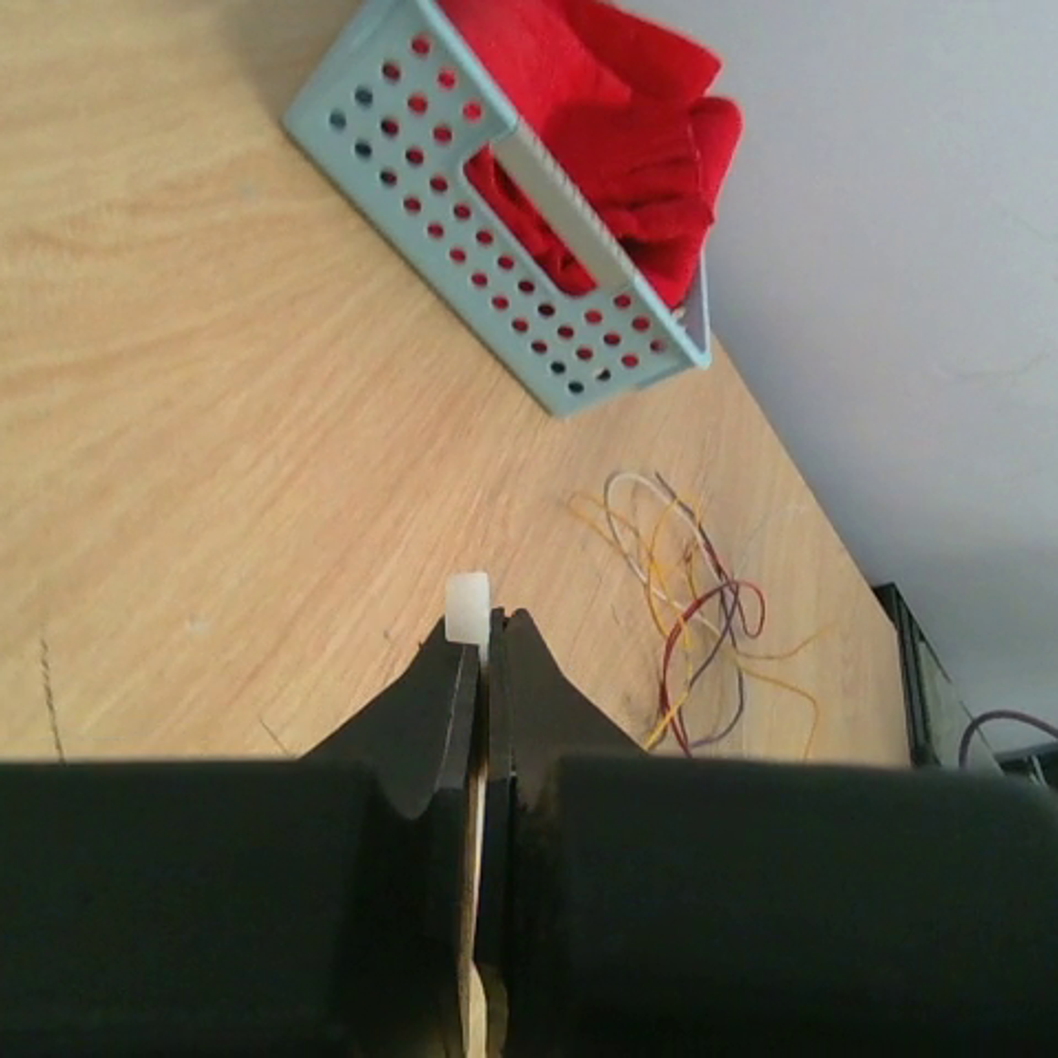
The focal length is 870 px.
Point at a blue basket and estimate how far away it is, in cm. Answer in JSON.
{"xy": [400, 104], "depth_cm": 32.7}
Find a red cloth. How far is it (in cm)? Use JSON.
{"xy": [605, 82], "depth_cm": 50.8}
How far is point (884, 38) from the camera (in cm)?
64.7
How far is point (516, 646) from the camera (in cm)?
11.8
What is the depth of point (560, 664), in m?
0.36
